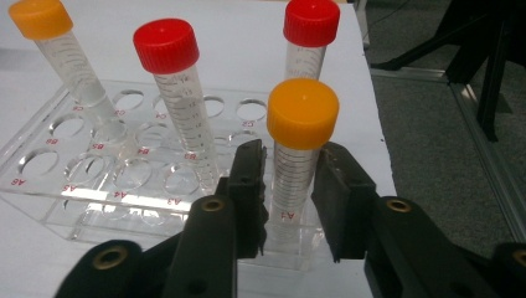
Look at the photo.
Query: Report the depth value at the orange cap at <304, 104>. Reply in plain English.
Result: The scene depth at the orange cap at <304, 104> is 6.4 cm.
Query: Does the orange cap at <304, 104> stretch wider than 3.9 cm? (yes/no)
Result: no
